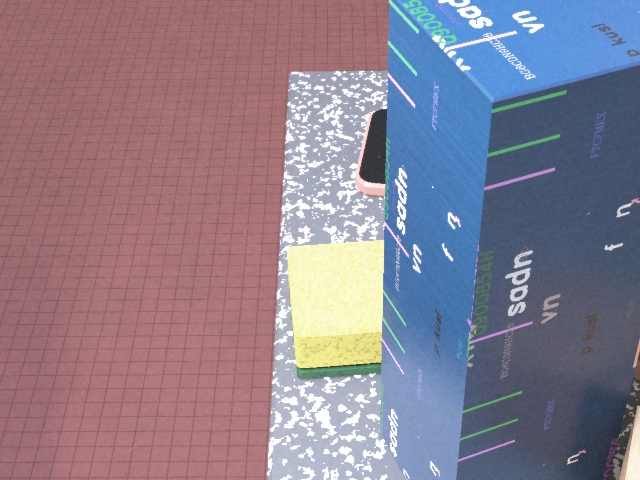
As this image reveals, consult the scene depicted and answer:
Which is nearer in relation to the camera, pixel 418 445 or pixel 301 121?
pixel 418 445

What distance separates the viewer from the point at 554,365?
1.265 ft

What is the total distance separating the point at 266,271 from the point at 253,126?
34.1 cm

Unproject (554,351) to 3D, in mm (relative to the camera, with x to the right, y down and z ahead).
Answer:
(80, 38, 380)

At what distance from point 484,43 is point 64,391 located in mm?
1128

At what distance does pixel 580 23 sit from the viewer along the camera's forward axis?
0.327 metres

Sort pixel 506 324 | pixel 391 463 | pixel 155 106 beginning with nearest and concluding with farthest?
pixel 506 324 < pixel 391 463 < pixel 155 106

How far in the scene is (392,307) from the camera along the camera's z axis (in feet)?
1.385

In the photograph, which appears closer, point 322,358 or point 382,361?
point 382,361

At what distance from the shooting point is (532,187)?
325mm

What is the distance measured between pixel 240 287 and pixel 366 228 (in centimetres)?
92.1

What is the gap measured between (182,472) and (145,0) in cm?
109.6

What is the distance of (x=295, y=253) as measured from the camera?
528mm

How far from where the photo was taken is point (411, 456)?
449 millimetres

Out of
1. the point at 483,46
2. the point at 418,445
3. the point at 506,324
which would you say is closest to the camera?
the point at 483,46

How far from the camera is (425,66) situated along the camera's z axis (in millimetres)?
334

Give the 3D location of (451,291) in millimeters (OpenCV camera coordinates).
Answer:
(42, 17, 362)

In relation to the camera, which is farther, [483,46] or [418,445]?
[418,445]

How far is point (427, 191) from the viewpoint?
359 mm

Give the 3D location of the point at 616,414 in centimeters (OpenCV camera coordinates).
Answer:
(11.1, 6.6, 42.1)

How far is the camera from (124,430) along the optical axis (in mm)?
1315

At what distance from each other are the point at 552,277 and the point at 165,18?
1.766m

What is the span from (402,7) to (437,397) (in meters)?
0.143
